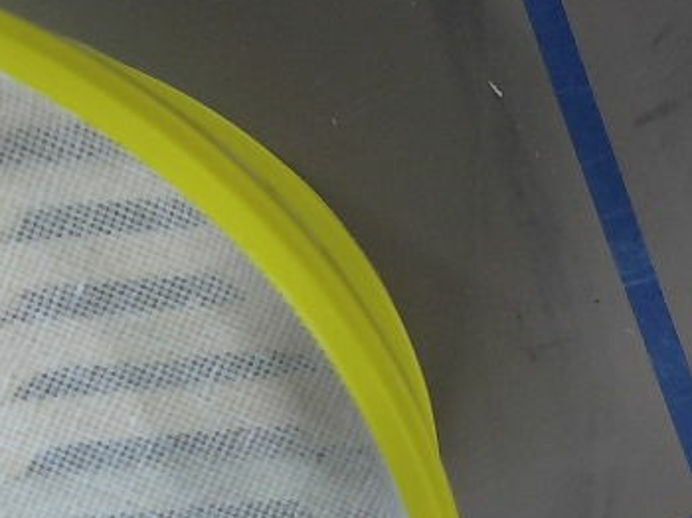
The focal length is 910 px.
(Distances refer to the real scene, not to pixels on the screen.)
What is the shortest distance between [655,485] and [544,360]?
5.0 cm

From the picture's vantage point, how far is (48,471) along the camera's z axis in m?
0.171

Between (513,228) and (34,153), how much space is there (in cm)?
14.0

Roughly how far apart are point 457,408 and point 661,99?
0.104 meters

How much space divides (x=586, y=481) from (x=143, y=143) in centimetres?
18.8

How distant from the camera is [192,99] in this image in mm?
246

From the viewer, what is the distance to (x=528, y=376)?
26.0 centimetres

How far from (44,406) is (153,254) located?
1.41 inches

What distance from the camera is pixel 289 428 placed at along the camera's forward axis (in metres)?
0.163

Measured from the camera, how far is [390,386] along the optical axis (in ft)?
0.416

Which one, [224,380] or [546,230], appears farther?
[546,230]

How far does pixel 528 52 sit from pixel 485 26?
0.046 feet

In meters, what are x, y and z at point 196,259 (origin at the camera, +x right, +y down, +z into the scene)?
(-0.026, 0.000, 0.162)

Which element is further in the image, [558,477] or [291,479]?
[558,477]

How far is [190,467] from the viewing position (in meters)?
0.167

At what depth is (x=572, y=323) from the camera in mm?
259

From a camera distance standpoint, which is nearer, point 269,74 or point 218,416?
point 218,416

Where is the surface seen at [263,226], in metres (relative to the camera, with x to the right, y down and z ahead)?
(-0.011, -0.004, 0.123)

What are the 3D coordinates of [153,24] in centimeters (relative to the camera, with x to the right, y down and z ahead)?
(-5.2, -6.3, 25.3)

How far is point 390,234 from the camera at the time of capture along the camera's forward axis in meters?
0.257

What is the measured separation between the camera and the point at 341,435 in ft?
0.531
